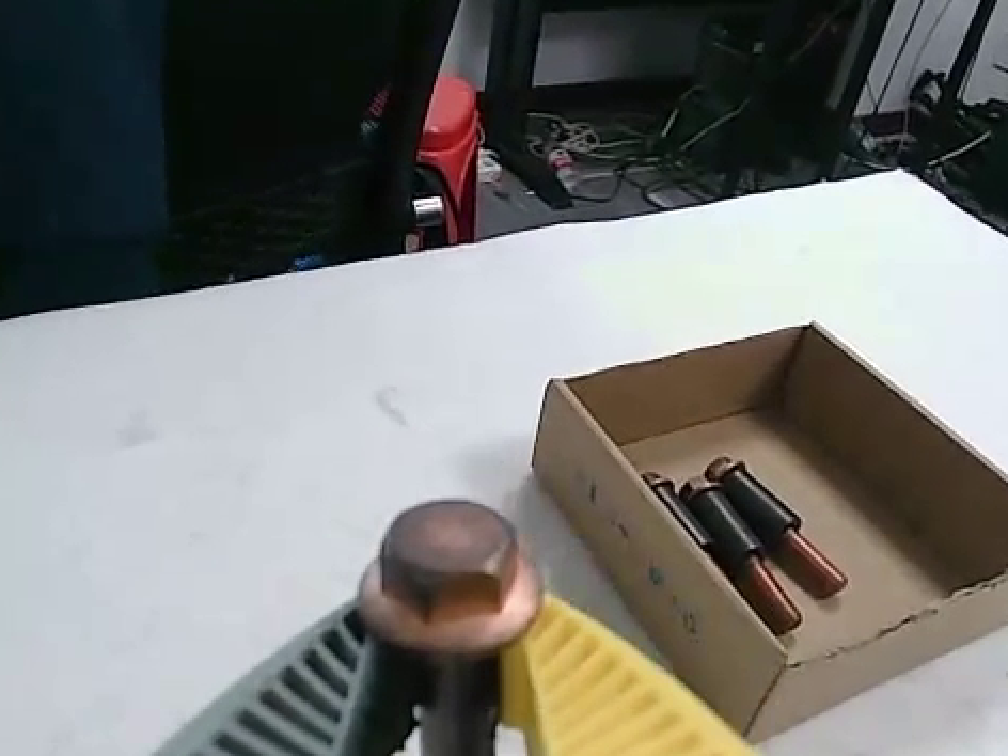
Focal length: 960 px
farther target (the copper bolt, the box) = the box
